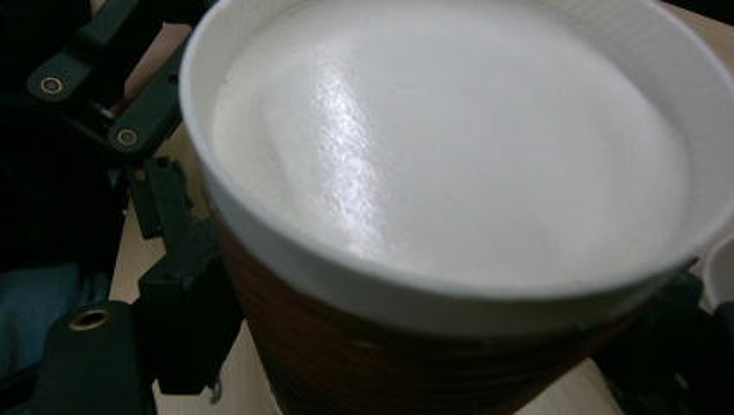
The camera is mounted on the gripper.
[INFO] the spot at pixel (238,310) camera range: 3.1 inches
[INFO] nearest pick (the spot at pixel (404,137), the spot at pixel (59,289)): the spot at pixel (404,137)
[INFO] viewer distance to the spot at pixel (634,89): 3.1 inches
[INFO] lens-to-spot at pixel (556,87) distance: 3.1 inches
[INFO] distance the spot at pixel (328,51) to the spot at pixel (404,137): 1.1 inches
